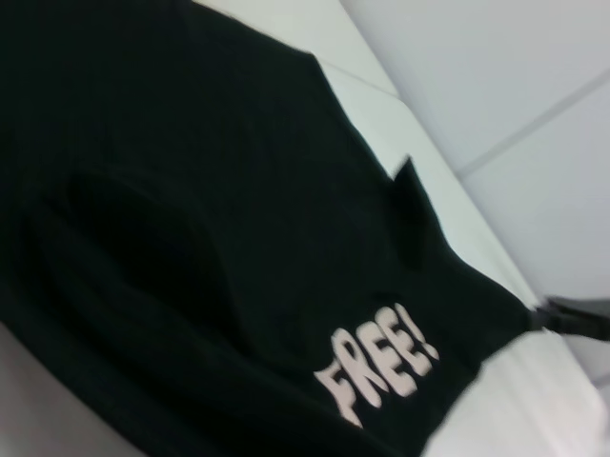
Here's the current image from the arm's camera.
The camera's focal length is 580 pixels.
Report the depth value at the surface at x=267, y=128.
~470 mm.
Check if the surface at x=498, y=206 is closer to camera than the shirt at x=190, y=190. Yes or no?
No.
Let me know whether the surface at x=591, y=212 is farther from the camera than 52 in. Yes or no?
No.
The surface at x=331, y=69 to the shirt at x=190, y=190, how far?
~463 mm.
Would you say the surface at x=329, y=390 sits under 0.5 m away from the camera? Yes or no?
Yes.
